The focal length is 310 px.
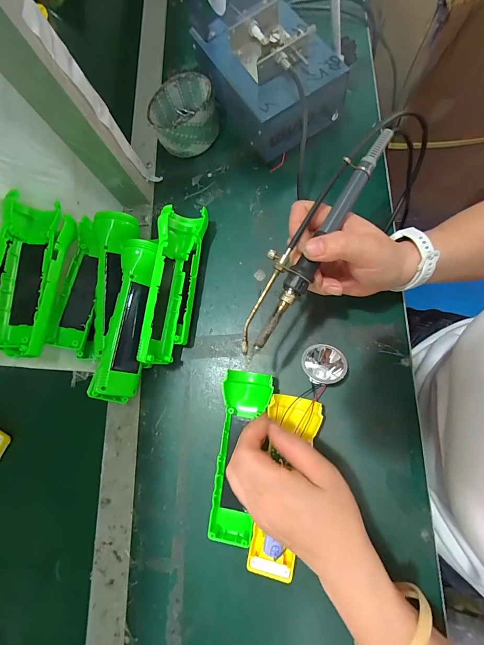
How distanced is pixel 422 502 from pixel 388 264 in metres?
0.231

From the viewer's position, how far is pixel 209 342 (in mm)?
365

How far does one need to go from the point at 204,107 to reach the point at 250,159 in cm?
8.0

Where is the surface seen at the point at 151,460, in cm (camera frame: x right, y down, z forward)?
(-10.0, 15.3, 34.4)

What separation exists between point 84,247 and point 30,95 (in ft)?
0.493

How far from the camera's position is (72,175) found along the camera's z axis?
0.361m

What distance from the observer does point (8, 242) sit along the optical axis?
32.8 centimetres

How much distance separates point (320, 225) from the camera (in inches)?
10.47

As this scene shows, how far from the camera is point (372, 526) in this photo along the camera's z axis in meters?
0.297

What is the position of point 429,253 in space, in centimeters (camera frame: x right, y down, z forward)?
(16.7, -6.1, 27.6)

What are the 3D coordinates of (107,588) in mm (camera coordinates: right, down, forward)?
(-139, 276, 322)

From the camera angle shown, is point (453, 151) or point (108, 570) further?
point (453, 151)

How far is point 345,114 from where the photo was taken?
39.3cm

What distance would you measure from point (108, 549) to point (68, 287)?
0.289 metres

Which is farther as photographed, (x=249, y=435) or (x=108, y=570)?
(x=108, y=570)

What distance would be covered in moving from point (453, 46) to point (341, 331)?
0.433 meters

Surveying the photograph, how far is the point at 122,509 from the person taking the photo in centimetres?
33.6

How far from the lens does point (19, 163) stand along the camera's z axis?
0.328 metres

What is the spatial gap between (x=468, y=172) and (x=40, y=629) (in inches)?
40.71

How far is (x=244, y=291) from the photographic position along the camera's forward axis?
1.218 ft

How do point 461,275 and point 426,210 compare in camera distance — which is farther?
point 426,210

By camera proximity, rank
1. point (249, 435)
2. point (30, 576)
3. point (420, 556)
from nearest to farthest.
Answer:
1. point (249, 435)
2. point (420, 556)
3. point (30, 576)

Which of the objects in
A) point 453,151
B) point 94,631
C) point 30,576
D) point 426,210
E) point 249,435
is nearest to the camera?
point 249,435
